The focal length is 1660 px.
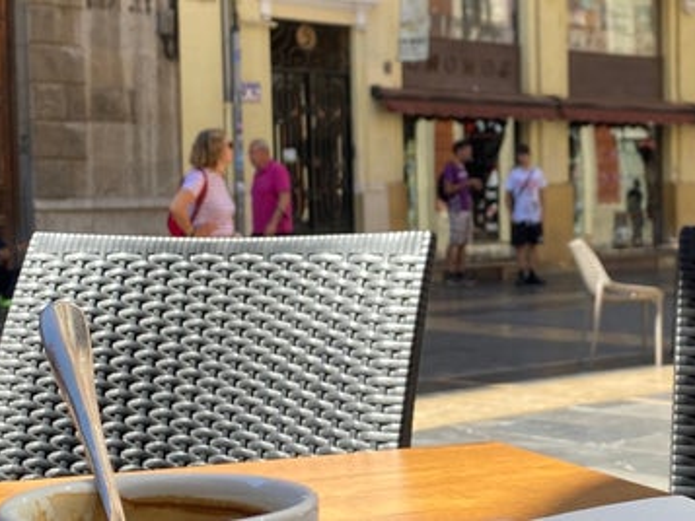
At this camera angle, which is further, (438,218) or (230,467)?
(438,218)

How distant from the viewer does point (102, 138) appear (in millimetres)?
17244

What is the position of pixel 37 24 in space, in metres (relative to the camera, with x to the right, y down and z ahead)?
(-3.03, -2.33, 16.64)

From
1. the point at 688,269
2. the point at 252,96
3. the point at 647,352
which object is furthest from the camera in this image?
the point at 252,96

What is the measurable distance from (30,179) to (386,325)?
1485cm

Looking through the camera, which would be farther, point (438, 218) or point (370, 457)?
point (438, 218)

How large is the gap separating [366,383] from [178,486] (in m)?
1.04

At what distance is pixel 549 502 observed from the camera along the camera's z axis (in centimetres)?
148

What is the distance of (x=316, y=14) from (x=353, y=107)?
3.98ft

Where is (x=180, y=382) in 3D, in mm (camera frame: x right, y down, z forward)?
(-244, 178, 2462)

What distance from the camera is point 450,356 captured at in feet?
36.2

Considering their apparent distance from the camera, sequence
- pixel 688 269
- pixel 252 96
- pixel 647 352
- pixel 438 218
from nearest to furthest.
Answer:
pixel 688 269 < pixel 647 352 < pixel 252 96 < pixel 438 218

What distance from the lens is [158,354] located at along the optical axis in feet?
8.17

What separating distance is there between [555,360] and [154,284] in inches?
329

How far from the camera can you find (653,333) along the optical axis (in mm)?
12723

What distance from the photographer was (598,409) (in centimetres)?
816

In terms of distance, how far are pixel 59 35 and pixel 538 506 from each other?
623 inches

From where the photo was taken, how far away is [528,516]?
1.43 m

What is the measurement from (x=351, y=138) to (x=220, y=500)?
19.2 m

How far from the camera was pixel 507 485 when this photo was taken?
1.57 metres

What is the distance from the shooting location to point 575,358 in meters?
10.8

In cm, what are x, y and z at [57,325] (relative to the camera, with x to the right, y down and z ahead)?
(-22, 5, 126)

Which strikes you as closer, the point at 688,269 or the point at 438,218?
the point at 688,269
